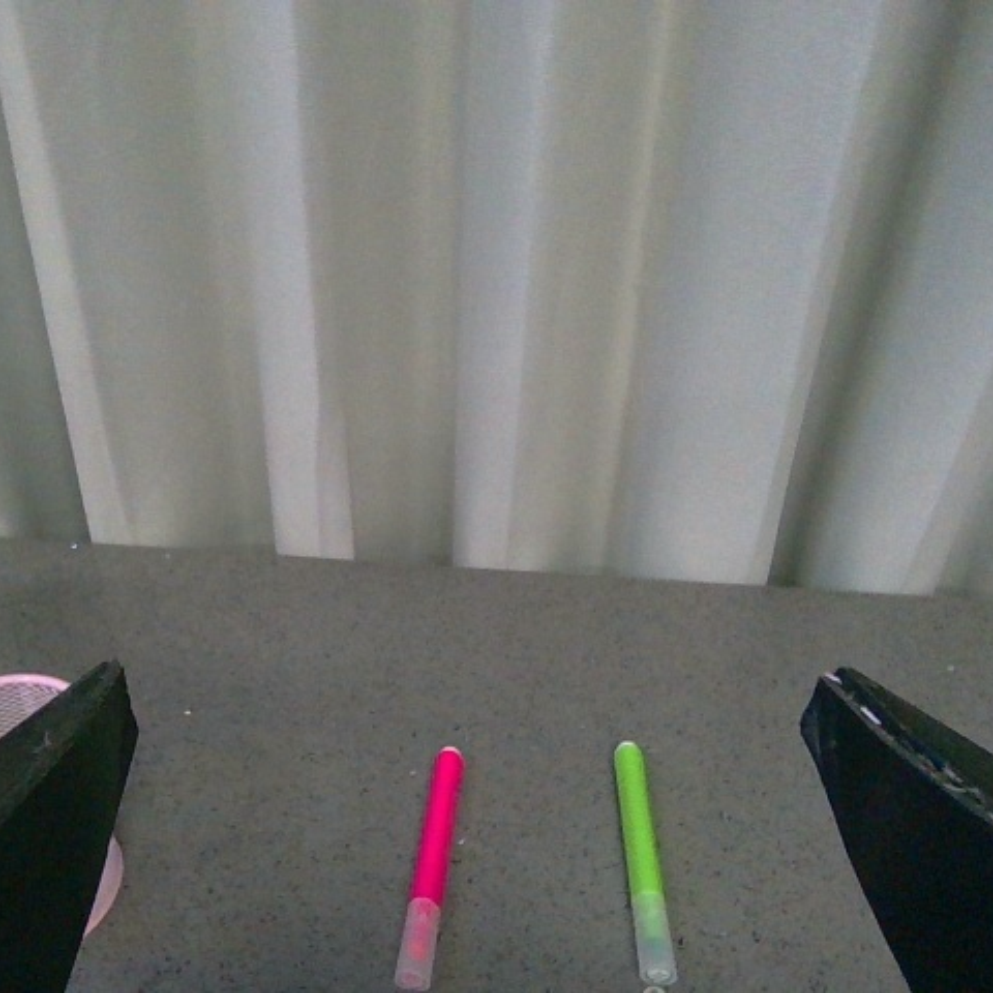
> To shift a zoomed-in viewing window from the green marker at (625, 760) over to the pink pen at (445, 780), would the window move right or left?
left
> If the box drawn around the pink pen at (445, 780) is expanded until it covers the green marker at (625, 760) too, which vertical edge of the box stays where it was, the right or left one?
left
